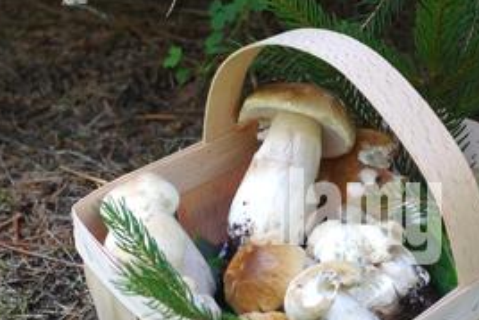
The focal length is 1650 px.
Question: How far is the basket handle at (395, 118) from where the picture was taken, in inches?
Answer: 46 in

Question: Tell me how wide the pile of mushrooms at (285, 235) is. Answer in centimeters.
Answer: 23 cm

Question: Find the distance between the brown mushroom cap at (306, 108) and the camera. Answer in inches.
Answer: 52 in

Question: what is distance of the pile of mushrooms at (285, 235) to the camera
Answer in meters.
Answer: 1.32 m

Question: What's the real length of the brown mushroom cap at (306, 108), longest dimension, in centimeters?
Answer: 9 cm

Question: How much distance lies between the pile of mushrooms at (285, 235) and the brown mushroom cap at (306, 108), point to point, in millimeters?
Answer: 103 mm

